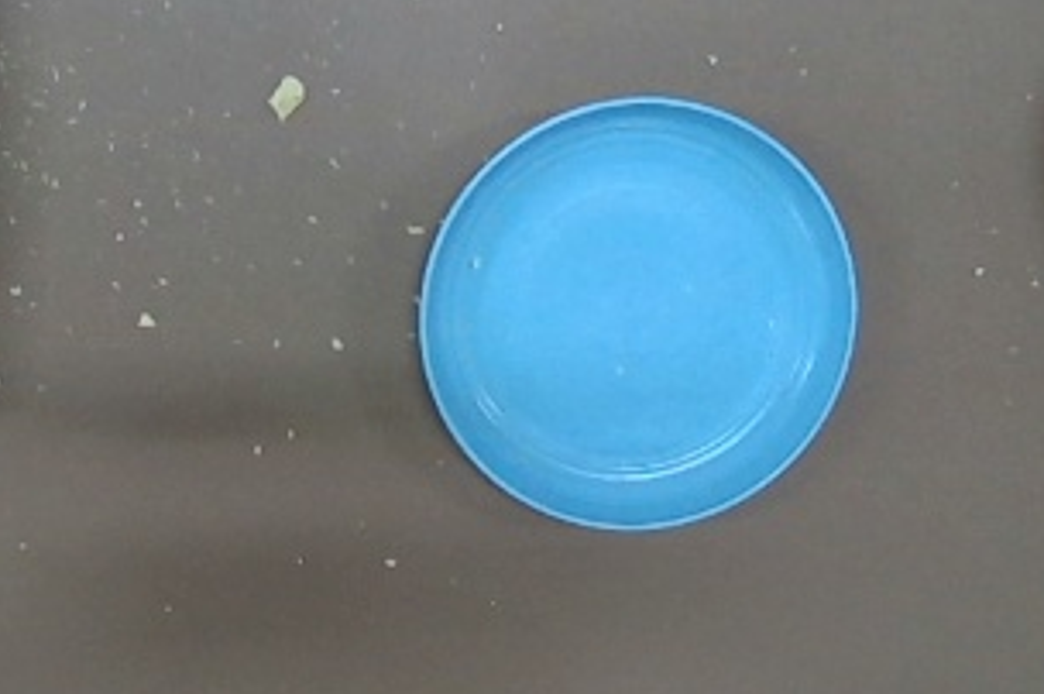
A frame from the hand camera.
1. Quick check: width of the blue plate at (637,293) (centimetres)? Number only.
19.9
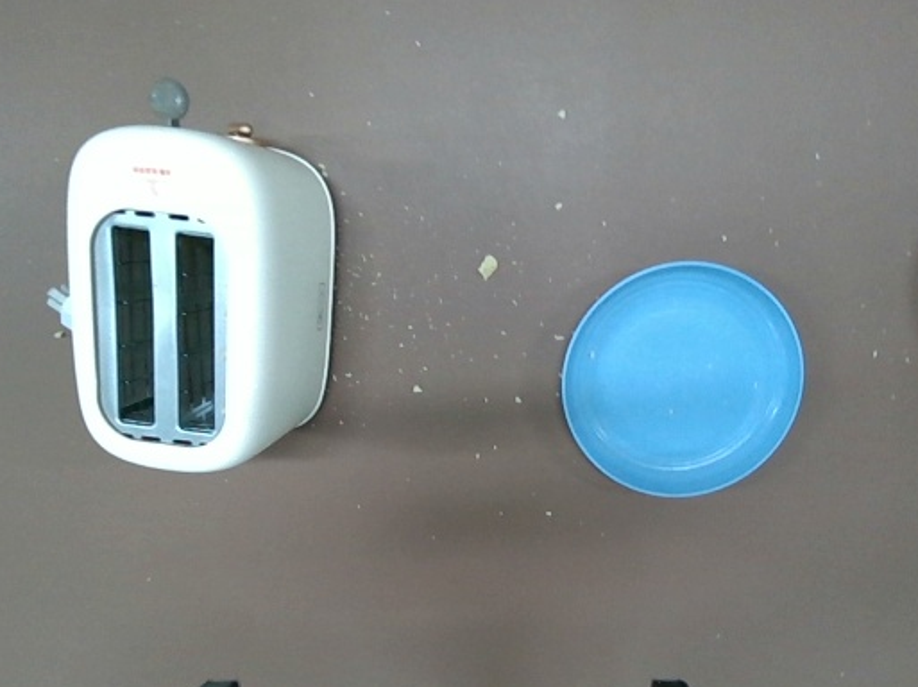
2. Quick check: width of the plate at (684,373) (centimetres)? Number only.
19.9
